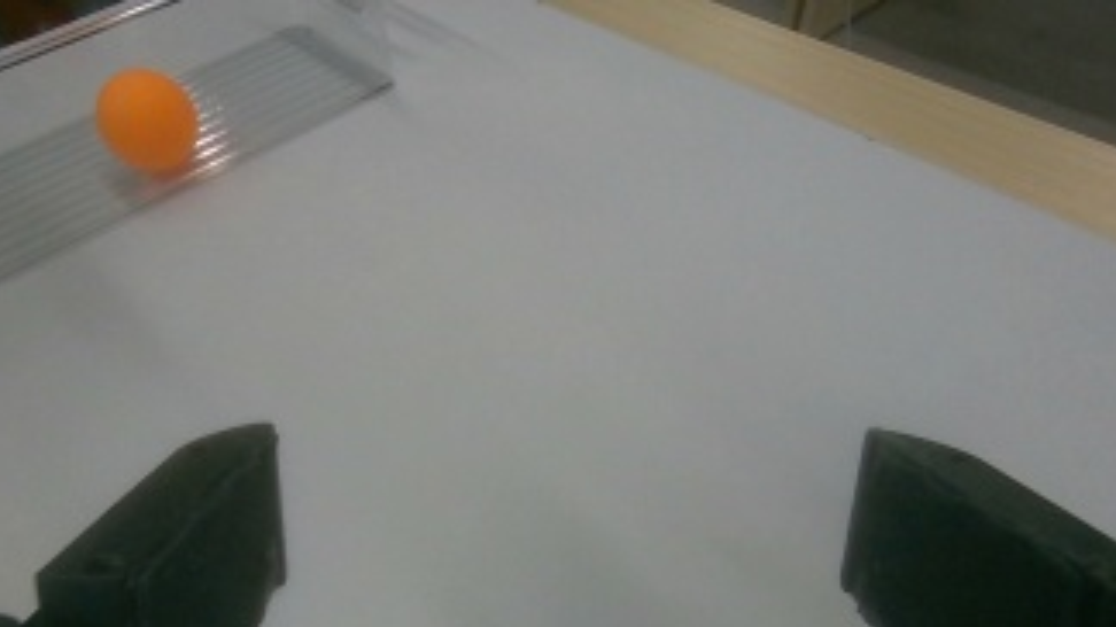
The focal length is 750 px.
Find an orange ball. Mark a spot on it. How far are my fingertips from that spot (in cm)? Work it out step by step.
Where the fingertips would meet: pixel (553, 456), depth: about 11.2 cm
Orange ball: pixel (142, 105), depth: about 30.8 cm
Forward = object depth - fingertip depth = 30.8 - 11.2 = 19.6 cm
Right of the fingertips: about -15.4 cm
Down from the fingertips: about -13.4 cm
Distance = sqrt(forward^2 + right^2 + down^2) = sqrt(19.6^2 + (-15.4)^2 + (-13.4)^2) = 28.3 cm
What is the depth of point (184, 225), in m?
0.311
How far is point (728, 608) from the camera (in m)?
0.198
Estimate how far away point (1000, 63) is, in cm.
147.2
